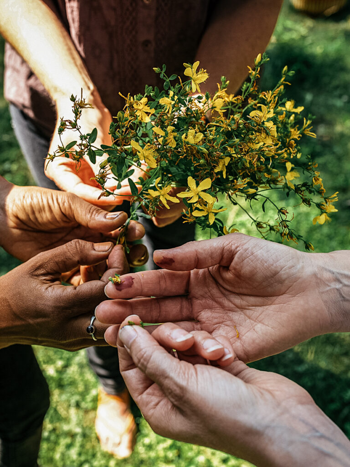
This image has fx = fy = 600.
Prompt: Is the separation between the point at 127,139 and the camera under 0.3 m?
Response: Nope

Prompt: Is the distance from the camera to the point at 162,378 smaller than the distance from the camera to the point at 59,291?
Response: Yep

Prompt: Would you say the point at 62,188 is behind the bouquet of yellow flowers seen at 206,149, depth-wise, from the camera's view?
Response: Yep

